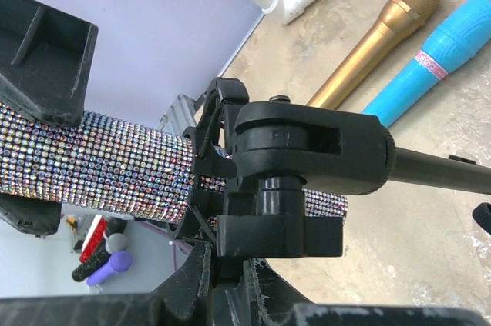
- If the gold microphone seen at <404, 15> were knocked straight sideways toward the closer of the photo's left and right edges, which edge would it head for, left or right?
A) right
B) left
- A
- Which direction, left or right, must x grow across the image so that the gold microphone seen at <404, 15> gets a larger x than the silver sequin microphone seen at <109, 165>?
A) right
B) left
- A
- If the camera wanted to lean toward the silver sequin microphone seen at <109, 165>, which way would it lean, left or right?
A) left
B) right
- A
